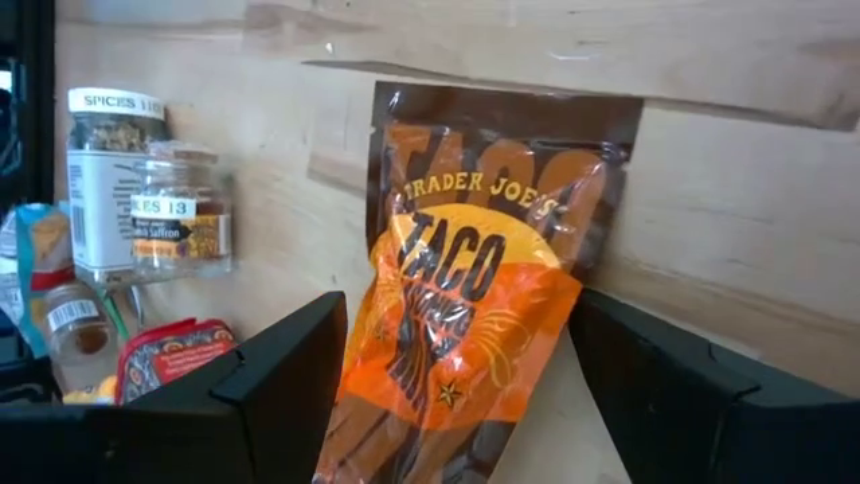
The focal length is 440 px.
Prompt: If you had to point to where the spice jar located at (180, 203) is, would you point left or right of centre? Format: JSON
Response: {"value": "left"}

Prompt: Would cropping away the left half of the photo leave the spice jar in it? Format: JSON
Response: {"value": "no"}

Prompt: Which side of the red smoked paprika tin located at (178, 347) would you tap to send it toward the middle of the picture, left or right? Format: JSON
Response: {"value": "left"}

